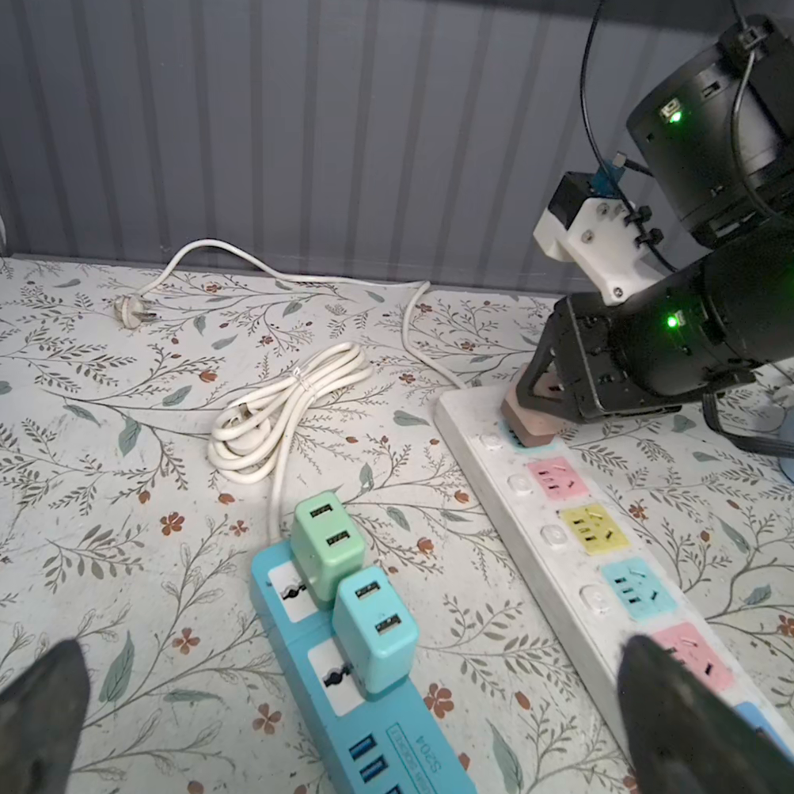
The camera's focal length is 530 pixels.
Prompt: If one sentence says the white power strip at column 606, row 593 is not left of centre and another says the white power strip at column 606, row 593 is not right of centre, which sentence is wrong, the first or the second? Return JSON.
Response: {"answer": "the second"}

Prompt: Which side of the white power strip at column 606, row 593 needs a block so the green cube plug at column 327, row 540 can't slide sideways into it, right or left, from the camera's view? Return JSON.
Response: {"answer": "left"}

